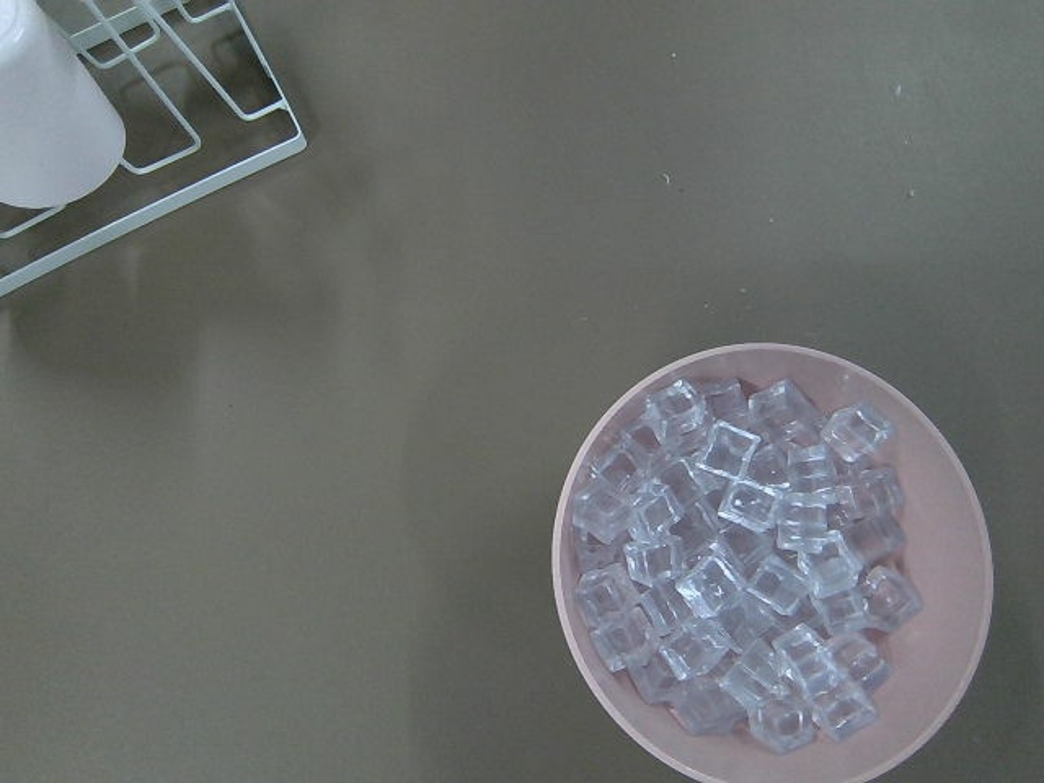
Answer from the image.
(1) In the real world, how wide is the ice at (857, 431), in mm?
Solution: 27 mm
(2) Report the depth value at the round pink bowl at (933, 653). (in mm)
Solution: 354 mm
